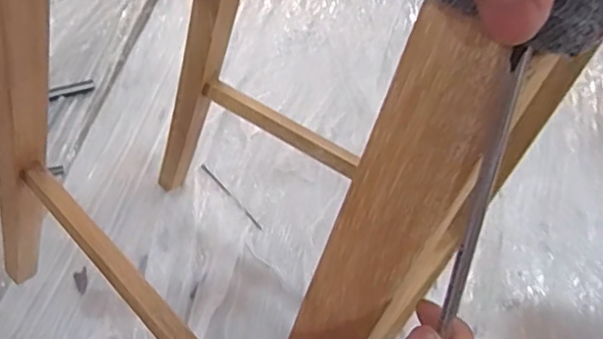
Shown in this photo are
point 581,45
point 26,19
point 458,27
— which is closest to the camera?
point 581,45

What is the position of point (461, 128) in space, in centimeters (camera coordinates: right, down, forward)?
(5.7, -1.5, 20.5)

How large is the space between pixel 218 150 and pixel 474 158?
79.8 cm

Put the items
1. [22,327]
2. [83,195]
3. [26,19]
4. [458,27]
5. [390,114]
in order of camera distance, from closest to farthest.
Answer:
1. [458,27]
2. [390,114]
3. [26,19]
4. [22,327]
5. [83,195]

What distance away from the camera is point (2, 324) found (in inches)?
31.09

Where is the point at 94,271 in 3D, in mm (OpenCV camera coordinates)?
(-324, 160, 843)

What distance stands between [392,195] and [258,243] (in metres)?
0.659

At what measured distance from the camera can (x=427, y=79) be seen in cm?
20.5

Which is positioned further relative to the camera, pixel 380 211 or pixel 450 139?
pixel 380 211

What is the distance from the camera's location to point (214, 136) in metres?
0.985

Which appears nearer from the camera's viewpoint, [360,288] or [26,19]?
[360,288]

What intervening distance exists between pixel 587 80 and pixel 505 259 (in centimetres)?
41.9

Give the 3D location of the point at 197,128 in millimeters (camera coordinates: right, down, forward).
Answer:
(-155, -60, 809)

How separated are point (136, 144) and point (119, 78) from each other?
0.525ft

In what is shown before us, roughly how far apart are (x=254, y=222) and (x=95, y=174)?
0.946 ft

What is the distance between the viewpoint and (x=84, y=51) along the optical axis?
1.052 metres

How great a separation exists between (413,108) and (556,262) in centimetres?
78.3

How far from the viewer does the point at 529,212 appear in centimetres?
93.5

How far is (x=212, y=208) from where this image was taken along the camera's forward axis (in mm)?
904

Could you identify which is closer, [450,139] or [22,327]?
[450,139]

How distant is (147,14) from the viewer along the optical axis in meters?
1.132

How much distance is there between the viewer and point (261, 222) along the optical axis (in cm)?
90.8

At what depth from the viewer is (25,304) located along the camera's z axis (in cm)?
80.9
